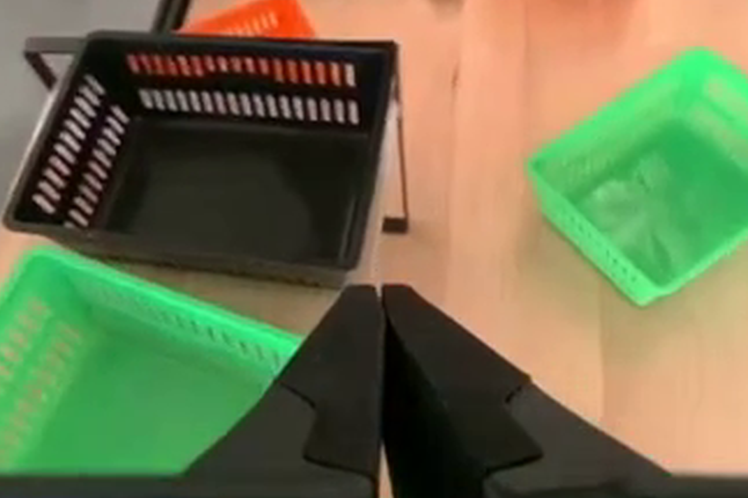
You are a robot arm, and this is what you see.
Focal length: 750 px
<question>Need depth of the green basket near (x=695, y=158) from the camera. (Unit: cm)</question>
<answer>50.5 cm</answer>
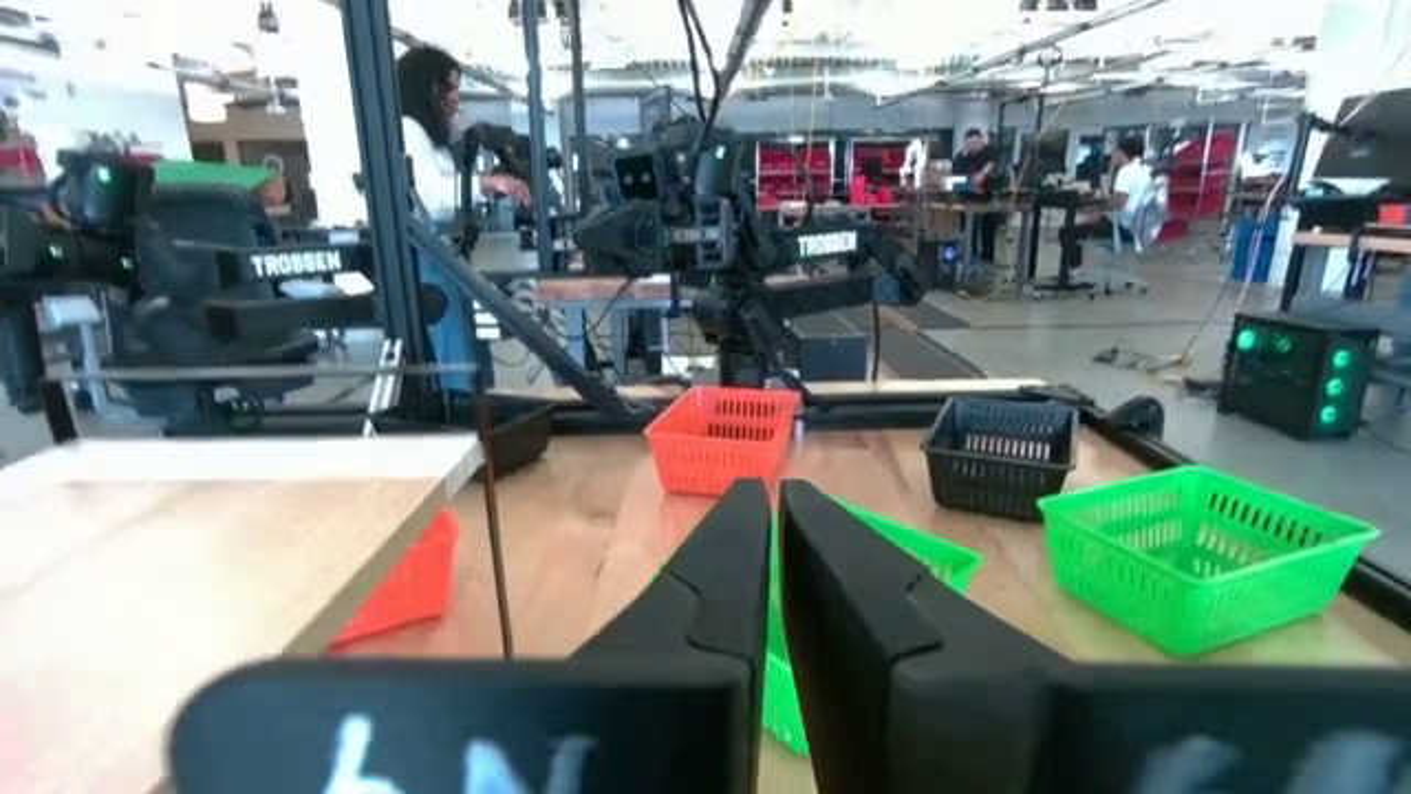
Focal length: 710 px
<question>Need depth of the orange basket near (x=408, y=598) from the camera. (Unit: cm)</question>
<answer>45.3 cm</answer>
